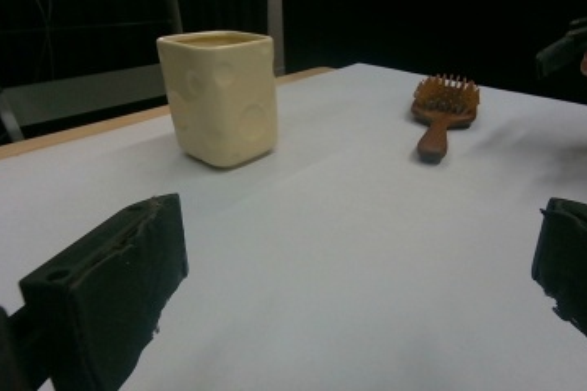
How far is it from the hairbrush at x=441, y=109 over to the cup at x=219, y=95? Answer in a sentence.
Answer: The estimated distance from the cup at x=219, y=95 to the hairbrush at x=441, y=109 is 277 millimetres.
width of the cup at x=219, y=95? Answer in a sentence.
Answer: Width-wise, the cup at x=219, y=95 comes in at 99 millimetres.
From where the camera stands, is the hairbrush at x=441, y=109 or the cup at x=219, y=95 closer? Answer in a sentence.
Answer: Of the two, the hairbrush at x=441, y=109 and the cup at x=219, y=95, the one nearest the camera is the cup.
